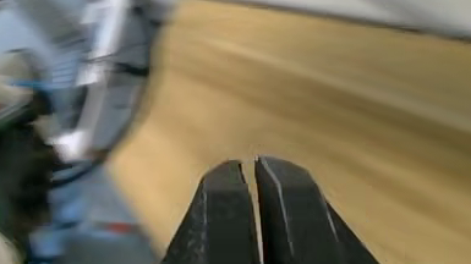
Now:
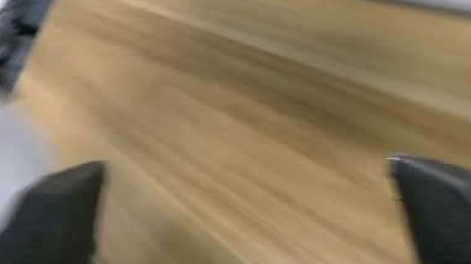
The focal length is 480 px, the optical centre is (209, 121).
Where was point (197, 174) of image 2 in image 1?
hidden
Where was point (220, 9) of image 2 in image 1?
[320, 55]
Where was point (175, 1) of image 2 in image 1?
[274, 48]
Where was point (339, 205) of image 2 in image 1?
[450, 260]
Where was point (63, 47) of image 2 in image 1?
[167, 90]
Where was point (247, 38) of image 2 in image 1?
[348, 85]
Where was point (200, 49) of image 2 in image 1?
[300, 95]
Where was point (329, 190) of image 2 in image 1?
[439, 242]
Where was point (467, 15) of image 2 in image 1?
out of view
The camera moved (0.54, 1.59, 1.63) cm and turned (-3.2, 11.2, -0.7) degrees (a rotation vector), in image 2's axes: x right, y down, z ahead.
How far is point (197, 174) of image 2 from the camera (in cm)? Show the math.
Match in image 1: hidden, so can't triangulate
Estimated depth ≈ 36.8 cm
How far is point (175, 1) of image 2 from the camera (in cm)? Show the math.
Match in image 1: (274, 48)
Lens distortion: small
Without the rotation = (274, 48) rotated by (3.2, -11.2, 0.7) degrees = (181, 21)
Disparity in y = 21 - 1 = 20 px
Pixels from centre = 21 - 121 = -100 px
Depth = (focal length · move down - pixels from centre · move ahead) / disparity = (480 · 1.59 - (-100) · 1.63) / 20 = (763.2 - (-163)) / 20 = 926.2 / 20 = 46.3 cm
